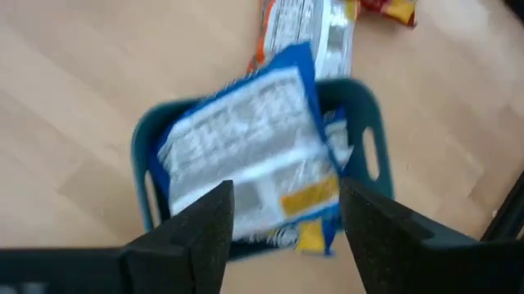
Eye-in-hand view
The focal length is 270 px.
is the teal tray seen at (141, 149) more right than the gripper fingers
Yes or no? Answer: no
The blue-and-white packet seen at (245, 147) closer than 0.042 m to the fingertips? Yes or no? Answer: no
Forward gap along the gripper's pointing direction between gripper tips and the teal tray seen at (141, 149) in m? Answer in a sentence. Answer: The axial distance from the jaws to the teal tray seen at (141, 149) is 0.085 m.
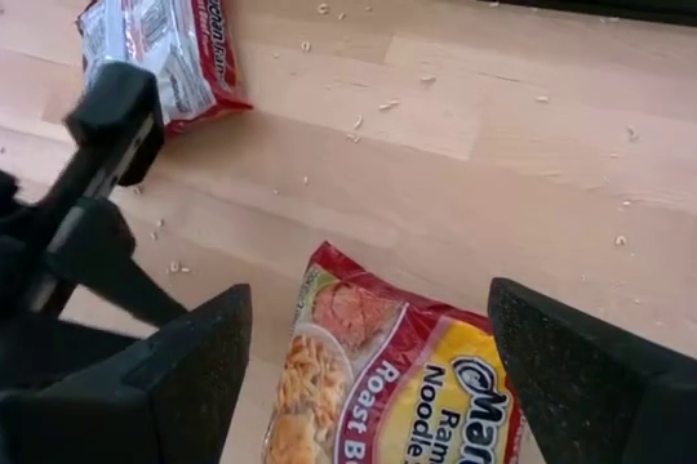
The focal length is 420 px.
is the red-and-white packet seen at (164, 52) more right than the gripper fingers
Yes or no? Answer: no
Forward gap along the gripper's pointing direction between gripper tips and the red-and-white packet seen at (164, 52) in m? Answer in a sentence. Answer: The axial distance from the jaws to the red-and-white packet seen at (164, 52) is 0.171 m.
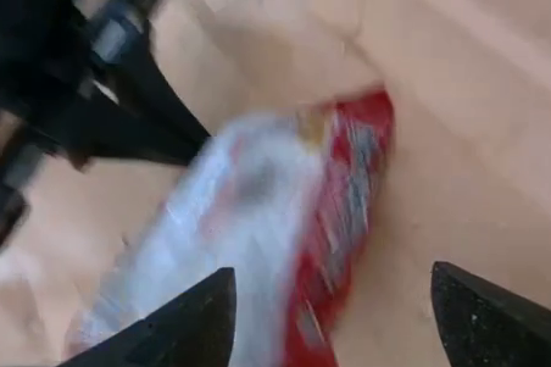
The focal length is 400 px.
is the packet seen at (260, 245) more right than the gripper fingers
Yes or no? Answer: no
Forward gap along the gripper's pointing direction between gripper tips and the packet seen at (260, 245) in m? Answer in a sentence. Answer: The axial distance from the jaws to the packet seen at (260, 245) is 0.042 m.
